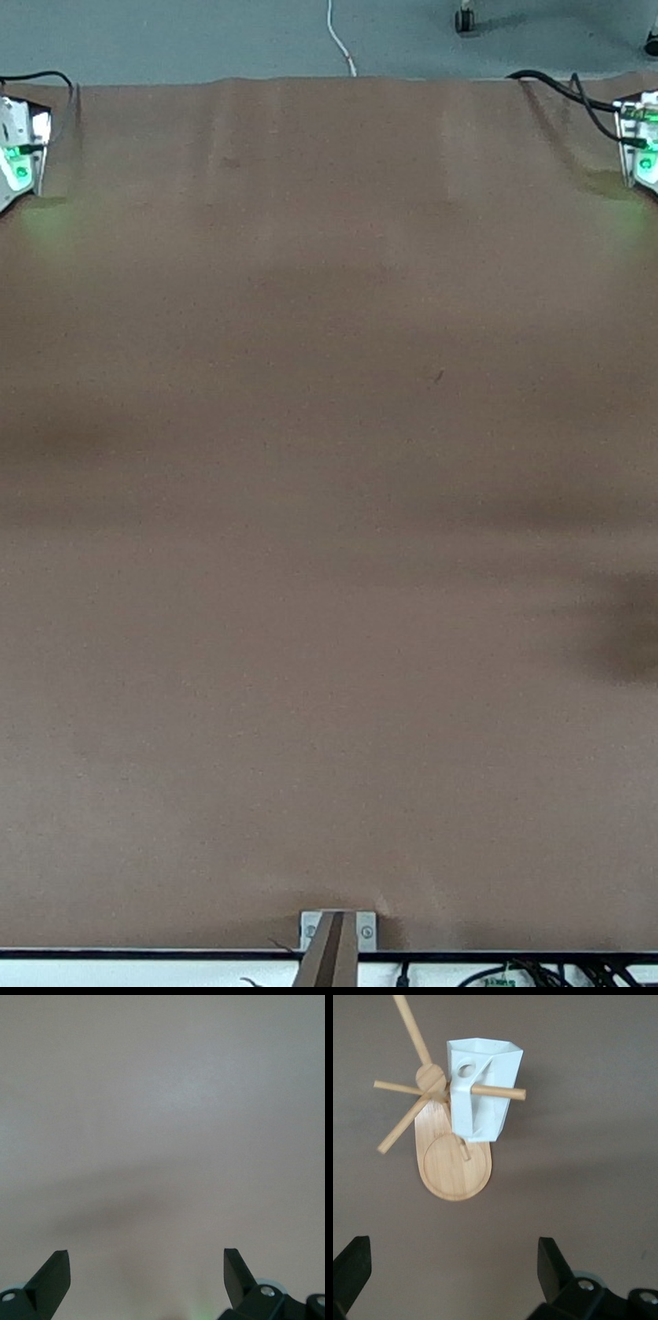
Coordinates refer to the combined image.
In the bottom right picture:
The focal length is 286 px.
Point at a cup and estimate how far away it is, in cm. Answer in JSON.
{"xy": [484, 1110], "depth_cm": 29.1}
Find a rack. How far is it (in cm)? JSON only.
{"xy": [456, 1173], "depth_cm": 53.8}
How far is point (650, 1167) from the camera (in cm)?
56.0
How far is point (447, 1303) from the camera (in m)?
0.574
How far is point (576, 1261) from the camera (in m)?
0.573
